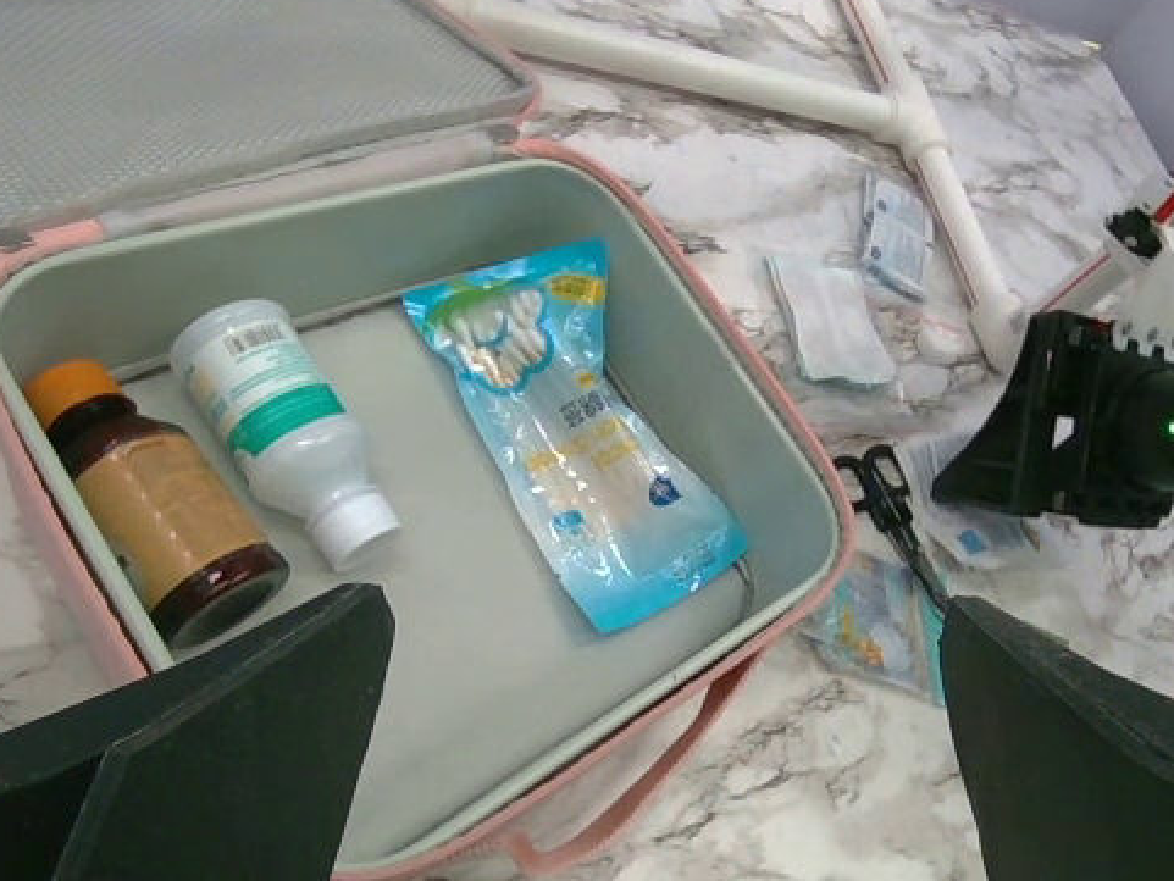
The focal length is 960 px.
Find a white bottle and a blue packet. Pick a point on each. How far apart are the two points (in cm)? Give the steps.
White bottle: pixel (240, 357), depth ~ 33.6 cm
Blue packet: pixel (630, 533), depth ~ 41.4 cm
Difference across the image ~ 14.8 cm
Depth difference = 41.4 - 33.6 = 7.8 cm
Total distance = sqrt(difference across the image**2 + depth difference**2) = sqrt(14.8**2 + 7.8**2) = 16.7 cm
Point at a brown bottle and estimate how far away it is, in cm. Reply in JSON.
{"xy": [203, 564], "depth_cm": 30.0}
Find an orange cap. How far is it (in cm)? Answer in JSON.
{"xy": [72, 381], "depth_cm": 31.3}
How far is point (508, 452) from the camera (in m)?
0.41
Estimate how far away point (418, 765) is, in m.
0.35
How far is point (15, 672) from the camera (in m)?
0.31
